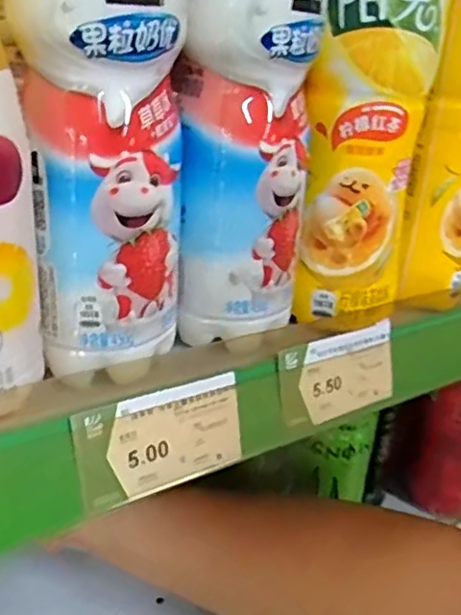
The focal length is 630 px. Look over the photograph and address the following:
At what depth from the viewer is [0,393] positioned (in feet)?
0.753

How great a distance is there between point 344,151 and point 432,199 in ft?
0.234

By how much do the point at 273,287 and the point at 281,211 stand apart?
0.035 metres

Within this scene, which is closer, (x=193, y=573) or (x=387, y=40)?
(x=387, y=40)

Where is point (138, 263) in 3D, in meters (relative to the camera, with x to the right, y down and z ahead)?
(-0.034, -0.016, 0.237)

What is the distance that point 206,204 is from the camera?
259 millimetres

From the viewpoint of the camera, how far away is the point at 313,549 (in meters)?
0.317

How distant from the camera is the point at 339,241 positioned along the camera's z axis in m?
0.292

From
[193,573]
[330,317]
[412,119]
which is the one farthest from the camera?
[193,573]

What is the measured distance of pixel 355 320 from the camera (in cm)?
30.7

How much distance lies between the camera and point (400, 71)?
25.5 cm

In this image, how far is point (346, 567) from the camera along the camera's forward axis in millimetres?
311

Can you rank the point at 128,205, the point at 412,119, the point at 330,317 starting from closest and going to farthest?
1. the point at 128,205
2. the point at 412,119
3. the point at 330,317

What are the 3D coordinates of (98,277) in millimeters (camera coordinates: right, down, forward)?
(-48, -11, 233)

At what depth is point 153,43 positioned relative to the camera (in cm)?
20.6

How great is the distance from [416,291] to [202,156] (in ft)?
0.491

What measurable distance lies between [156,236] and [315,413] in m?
0.121

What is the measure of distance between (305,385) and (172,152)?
126 millimetres

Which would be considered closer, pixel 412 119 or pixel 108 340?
pixel 108 340

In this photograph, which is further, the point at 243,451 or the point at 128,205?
the point at 243,451

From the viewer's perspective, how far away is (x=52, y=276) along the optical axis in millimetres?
237

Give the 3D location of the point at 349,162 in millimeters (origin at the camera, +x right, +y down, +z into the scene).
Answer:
(53, -65, 277)
